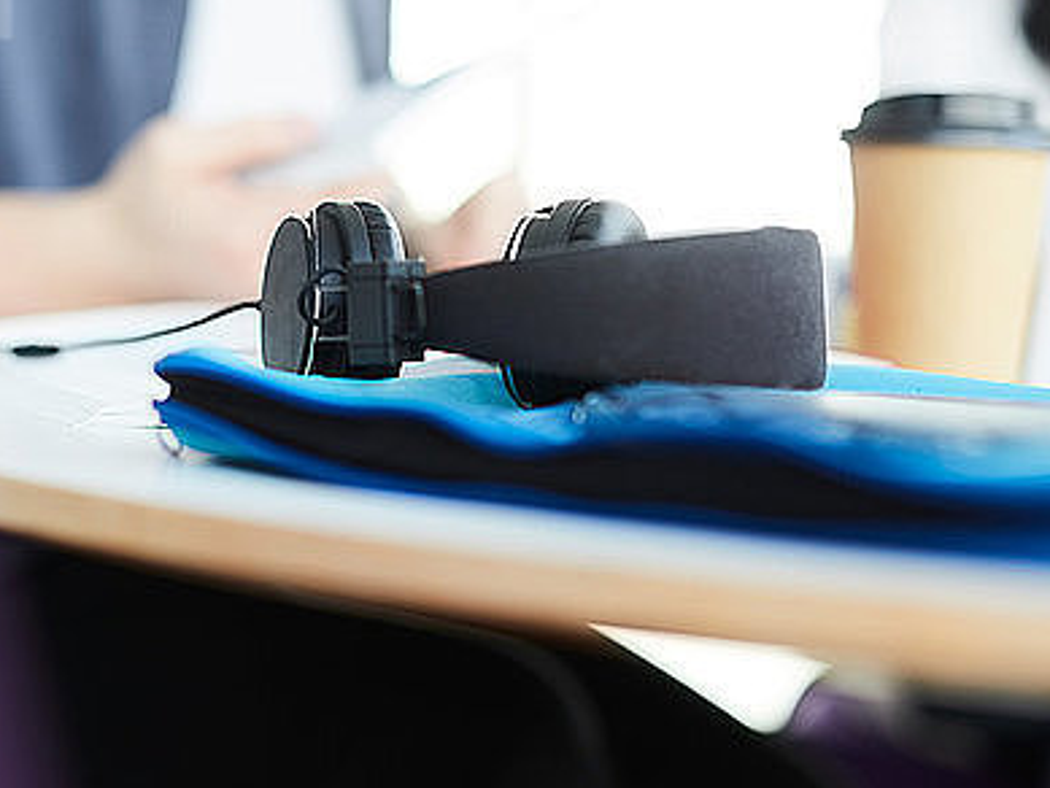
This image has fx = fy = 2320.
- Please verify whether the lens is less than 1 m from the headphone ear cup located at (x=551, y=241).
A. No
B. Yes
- B
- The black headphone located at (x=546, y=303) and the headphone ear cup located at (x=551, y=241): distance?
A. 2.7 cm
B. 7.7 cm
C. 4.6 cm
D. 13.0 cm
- B
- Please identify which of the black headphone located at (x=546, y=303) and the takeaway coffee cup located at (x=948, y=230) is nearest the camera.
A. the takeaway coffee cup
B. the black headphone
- B
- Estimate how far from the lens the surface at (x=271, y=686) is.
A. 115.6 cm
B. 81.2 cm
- B
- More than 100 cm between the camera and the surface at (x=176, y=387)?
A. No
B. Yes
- A
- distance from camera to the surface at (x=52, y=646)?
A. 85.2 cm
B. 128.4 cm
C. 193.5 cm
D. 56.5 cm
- A
